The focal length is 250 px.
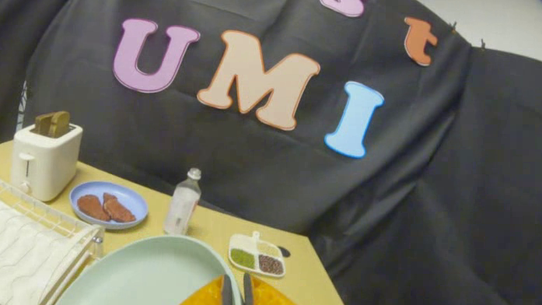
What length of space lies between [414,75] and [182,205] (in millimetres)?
1023

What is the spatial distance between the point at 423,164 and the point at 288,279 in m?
0.769

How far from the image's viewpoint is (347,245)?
0.941 meters

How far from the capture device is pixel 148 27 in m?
0.742

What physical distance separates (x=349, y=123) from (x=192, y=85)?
0.571 m

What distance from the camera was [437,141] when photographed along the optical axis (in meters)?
0.929

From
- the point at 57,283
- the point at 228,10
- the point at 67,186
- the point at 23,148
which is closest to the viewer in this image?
the point at 57,283

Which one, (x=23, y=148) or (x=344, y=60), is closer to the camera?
(x=23, y=148)

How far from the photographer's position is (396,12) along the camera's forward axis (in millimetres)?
854

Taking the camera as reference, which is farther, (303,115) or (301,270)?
(303,115)

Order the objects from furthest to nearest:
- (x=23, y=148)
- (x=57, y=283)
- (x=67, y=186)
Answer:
(x=67, y=186) → (x=23, y=148) → (x=57, y=283)

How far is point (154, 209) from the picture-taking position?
64.7 centimetres

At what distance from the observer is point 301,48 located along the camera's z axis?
2.732 feet

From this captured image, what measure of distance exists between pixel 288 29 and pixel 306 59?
0.142 m

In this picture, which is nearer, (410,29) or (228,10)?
(228,10)

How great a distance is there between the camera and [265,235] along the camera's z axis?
0.781 meters

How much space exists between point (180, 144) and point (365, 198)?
2.428 ft

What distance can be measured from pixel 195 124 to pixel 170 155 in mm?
153

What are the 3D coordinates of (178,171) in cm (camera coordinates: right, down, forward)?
(-32.9, 7.4, 86.3)

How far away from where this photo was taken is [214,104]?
2.734 feet

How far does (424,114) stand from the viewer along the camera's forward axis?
0.900 m

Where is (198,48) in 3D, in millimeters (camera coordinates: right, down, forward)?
(-235, -418, 789)

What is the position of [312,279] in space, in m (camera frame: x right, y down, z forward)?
(0.128, 0.399, 0.620)
